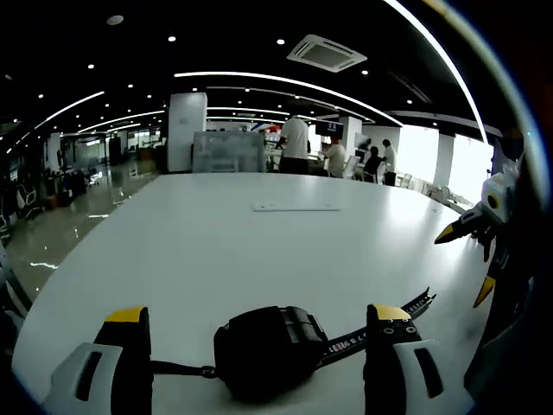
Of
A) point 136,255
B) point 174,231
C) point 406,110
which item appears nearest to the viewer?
point 136,255

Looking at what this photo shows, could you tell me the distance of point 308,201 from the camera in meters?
0.621

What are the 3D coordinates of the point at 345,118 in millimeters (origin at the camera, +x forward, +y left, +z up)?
(5225, -2700, 3495)

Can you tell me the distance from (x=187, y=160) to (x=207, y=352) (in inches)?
197.20

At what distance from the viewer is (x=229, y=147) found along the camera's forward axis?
42.87 inches

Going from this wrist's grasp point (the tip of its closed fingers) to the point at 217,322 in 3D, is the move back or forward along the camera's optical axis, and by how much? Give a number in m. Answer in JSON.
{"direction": "forward", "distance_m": 0.064}

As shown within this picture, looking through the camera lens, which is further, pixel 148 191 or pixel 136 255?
pixel 148 191

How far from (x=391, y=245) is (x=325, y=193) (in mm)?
428

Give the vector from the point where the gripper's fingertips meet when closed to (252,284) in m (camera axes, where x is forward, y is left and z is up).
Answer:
(0.131, 0.024, -0.034)

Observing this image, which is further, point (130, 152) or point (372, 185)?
point (130, 152)

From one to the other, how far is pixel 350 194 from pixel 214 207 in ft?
2.065

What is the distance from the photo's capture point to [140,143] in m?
4.603

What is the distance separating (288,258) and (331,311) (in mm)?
129

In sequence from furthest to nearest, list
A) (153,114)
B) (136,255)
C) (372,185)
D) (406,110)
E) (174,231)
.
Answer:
(153,114), (406,110), (372,185), (174,231), (136,255)

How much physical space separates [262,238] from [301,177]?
0.772 m

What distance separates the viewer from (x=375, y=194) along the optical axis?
2.993 ft

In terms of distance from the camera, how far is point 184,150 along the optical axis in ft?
14.006

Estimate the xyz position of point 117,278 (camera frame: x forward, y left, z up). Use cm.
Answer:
(20.3, 23.1, -9.2)

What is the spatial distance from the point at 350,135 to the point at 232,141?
565.5 centimetres

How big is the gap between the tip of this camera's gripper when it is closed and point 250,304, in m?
0.110

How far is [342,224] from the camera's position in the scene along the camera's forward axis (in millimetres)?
471

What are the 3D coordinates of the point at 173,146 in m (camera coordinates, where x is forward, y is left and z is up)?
(4.157, 2.492, 1.933)

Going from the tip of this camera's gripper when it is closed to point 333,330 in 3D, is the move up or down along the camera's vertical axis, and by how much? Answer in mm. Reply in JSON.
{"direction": "down", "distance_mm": 72}

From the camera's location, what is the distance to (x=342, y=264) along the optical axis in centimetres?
30.3

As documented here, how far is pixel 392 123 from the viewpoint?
14.491 ft

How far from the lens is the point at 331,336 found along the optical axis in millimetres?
168

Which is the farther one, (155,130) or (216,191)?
(155,130)
